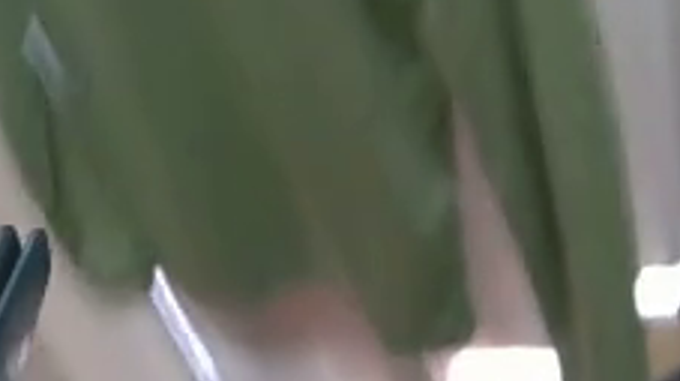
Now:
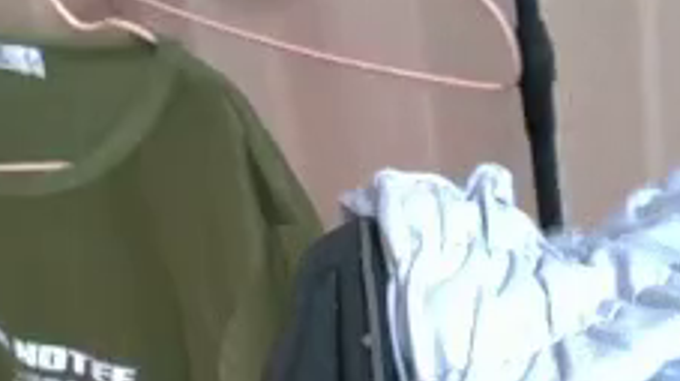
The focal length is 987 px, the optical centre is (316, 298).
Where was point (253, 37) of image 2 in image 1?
out of view
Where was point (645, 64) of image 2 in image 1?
out of view
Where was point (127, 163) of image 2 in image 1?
out of view
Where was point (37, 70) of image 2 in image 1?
out of view
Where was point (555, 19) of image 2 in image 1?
out of view
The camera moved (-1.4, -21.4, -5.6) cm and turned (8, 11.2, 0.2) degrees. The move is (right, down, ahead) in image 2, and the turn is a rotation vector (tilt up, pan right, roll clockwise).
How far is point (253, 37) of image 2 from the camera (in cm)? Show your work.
Match in image 1: out of view, so can't triangulate
Estimated depth ~ 92.5 cm
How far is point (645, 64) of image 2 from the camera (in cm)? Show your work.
Match in image 1: out of view, so can't triangulate
Estimated depth ~ 121.6 cm
